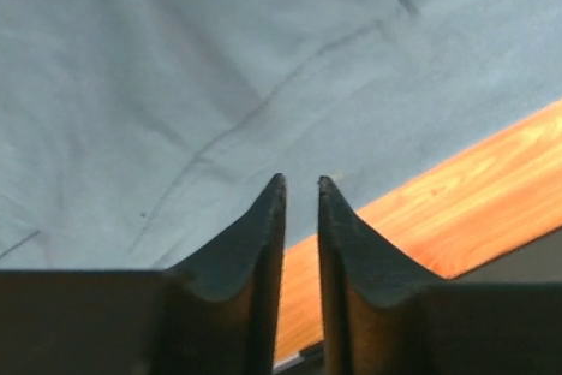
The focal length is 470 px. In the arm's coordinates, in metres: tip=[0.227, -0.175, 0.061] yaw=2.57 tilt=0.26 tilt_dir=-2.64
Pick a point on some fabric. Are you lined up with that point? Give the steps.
Fabric: pixel (165, 21)
Spot straight below the gripper: (287, 100)
Offset right in the image ≈ -0.042 m
Offset up in the image ≈ 0.037 m
Image right, in the arm's axes = (cos(yaw), sin(yaw)) = (cos(2.57), sin(2.57)) = (-0.841, 0.541)
Image up, in the arm's axes = (-sin(yaw), cos(yaw)) = (-0.541, -0.841)
Move = offset right × image right + offset up × image up = -0.042 × (-0.841, 0.541) + 0.037 × (-0.541, -0.841) = (0.015, -0.054) m
Target = tip + move = (0.227, -0.175) + (0.015, -0.054) = (0.242, -0.229) m
Distance to move = √(0.015² + (-0.054)²) = 0.056 m
Lined up (within 0.02 m)? 0.056 ≥ 0.02, so no
